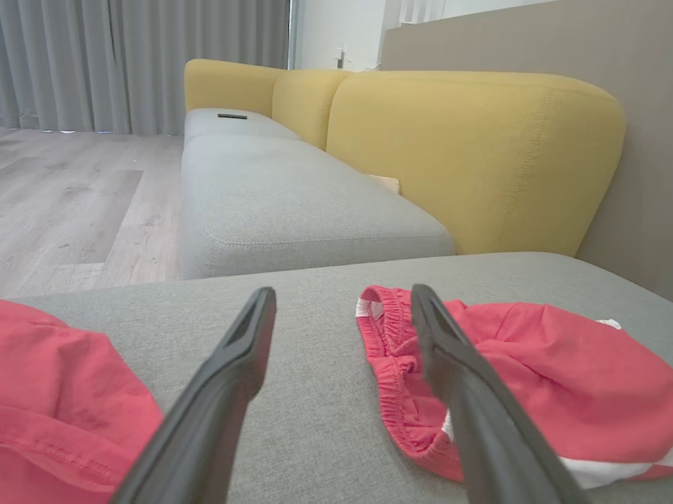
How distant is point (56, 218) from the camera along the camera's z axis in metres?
1.34

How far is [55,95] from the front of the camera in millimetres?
2794

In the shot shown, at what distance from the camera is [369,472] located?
199 mm

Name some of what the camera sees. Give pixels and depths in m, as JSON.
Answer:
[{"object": "yellow backrest", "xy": [473, 153], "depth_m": 0.781}]

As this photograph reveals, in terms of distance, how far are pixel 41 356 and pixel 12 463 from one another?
0.07 meters

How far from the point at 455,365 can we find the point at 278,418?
0.18m

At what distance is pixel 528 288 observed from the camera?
17.93 inches

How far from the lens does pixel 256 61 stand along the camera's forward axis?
10.760ft

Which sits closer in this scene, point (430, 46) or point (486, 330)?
point (486, 330)

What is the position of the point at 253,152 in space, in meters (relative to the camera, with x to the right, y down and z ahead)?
(-0.255, -0.305, 1.070)

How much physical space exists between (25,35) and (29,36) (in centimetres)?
2.3

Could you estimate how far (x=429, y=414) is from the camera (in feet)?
0.72

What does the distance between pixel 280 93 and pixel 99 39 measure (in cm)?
171.9

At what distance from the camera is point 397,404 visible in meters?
0.22

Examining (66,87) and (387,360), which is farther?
(66,87)

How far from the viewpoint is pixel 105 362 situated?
0.715 feet

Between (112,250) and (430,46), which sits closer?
(112,250)

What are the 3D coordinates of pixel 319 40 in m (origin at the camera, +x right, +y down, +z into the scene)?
(-0.123, -1.533, 2.527)
